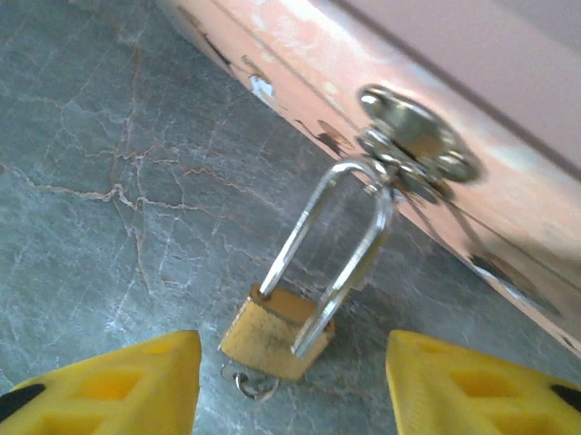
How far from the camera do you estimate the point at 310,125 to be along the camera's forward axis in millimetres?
114

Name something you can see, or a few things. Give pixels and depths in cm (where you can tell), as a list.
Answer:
- small silvery ring [247, 385]
- pink tin [300, 54]: 6.9 cm
- clasp [413, 145]: 6.1 cm
- padlock [272, 333]: 10.8 cm
- shackle [359, 258]: 8.1 cm

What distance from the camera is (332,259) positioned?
5.13 inches

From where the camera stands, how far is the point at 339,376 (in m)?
0.12

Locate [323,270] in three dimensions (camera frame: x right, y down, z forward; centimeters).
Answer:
(1.1, 2.1, 13.0)

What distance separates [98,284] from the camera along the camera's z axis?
141mm

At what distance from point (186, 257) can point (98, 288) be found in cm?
3.9

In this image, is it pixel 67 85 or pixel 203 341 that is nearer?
pixel 203 341

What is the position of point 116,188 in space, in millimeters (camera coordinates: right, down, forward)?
(-73, -11, 145)

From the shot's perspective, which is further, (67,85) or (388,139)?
(67,85)

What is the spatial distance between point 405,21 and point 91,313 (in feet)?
0.49

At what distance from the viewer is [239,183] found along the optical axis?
138mm

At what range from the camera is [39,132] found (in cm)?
15.3

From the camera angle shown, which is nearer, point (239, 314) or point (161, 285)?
point (239, 314)

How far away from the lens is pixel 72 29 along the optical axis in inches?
6.18

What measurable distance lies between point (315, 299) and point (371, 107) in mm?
85

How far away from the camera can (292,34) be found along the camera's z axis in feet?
0.21

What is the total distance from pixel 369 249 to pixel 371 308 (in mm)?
55
